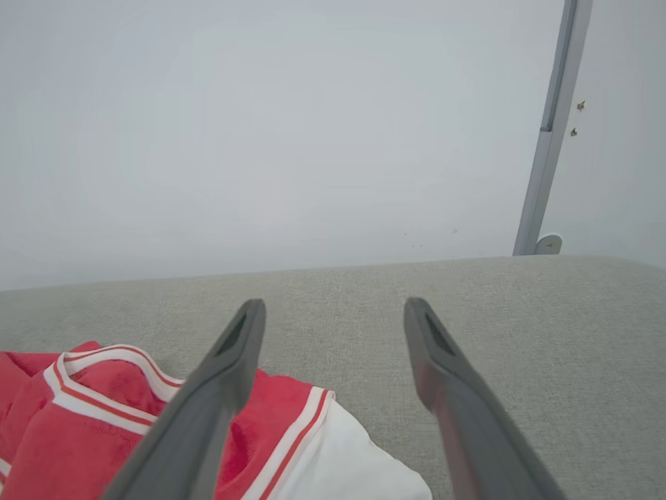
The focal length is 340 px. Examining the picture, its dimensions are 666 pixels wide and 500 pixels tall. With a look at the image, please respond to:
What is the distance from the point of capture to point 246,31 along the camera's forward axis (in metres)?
0.425

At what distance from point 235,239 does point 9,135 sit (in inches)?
14.51

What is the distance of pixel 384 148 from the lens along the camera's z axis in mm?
502

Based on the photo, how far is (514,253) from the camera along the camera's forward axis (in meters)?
0.594

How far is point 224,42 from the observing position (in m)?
0.431

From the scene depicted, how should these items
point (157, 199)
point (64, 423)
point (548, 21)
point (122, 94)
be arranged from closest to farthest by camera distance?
point (64, 423) → point (548, 21) → point (122, 94) → point (157, 199)

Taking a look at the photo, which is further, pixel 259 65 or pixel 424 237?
pixel 424 237

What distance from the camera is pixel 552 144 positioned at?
54.9 cm

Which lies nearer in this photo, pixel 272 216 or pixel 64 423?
pixel 64 423

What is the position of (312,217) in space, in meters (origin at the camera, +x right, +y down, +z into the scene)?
(-0.033, -0.053, 0.560)

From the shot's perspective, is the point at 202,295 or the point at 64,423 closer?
the point at 64,423

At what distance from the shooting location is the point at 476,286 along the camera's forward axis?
1.242 ft

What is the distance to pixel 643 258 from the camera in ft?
2.168

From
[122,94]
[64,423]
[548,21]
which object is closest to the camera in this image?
[64,423]

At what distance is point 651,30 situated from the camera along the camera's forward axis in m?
0.461

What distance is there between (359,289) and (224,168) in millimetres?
285

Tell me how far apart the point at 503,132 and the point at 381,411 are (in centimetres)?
41.9

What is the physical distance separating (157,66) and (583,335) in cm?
57.2

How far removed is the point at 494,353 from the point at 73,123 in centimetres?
61.2

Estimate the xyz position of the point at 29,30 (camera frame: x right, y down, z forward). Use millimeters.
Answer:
(-395, -286, 420)

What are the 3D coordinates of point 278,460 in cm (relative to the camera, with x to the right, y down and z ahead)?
(-3.6, 13.9, 22.6)

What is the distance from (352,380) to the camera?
288 mm

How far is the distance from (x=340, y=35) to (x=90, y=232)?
51.0 cm
